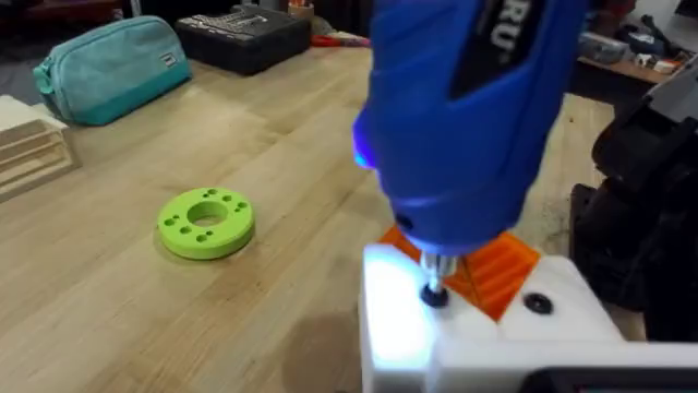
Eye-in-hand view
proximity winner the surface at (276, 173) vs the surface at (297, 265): the surface at (297, 265)
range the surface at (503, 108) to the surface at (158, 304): 31.1cm
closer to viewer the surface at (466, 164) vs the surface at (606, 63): the surface at (466, 164)
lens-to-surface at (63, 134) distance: 42.2cm
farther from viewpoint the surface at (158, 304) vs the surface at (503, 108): the surface at (158, 304)
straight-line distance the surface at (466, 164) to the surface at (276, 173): 39.0cm
